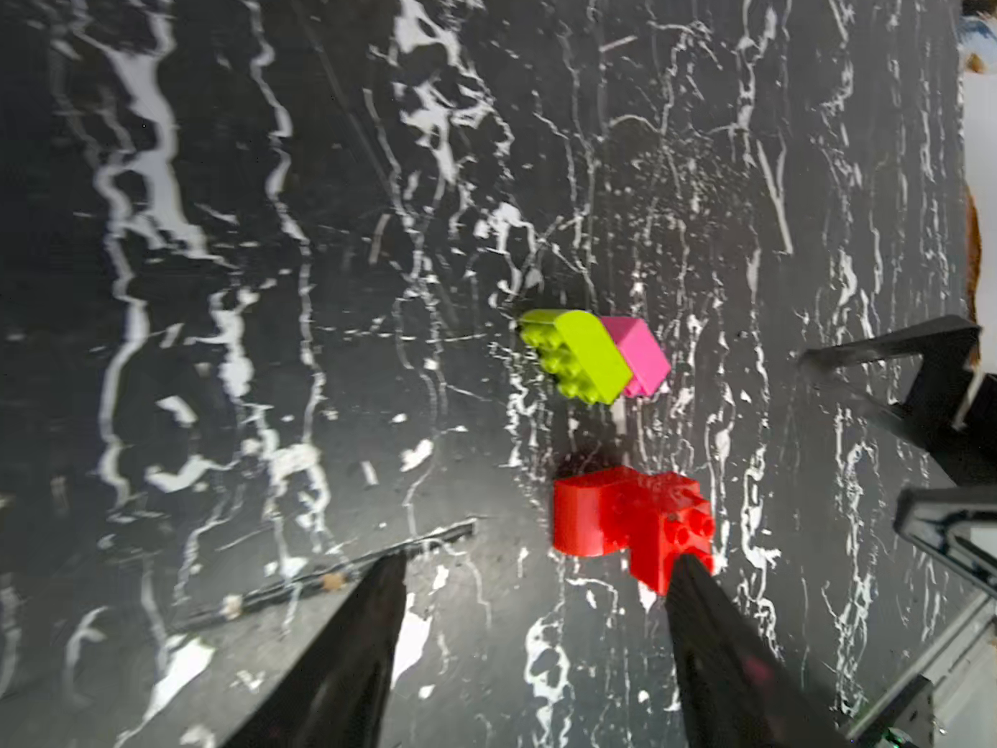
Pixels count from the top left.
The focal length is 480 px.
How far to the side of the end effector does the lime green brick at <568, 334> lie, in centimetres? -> right: 1.2 cm
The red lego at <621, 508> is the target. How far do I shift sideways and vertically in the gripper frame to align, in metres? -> right: 0.039 m; down: 0.097 m
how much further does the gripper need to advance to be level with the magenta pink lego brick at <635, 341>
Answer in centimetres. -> 13.5 cm
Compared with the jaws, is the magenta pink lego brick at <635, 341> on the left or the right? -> right
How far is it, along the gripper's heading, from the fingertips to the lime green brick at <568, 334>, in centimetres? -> 11.9 cm
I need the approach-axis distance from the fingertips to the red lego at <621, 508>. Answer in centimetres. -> 10.4 cm
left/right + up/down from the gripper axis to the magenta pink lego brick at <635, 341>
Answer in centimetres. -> right: 4.5 cm; down: 2.7 cm
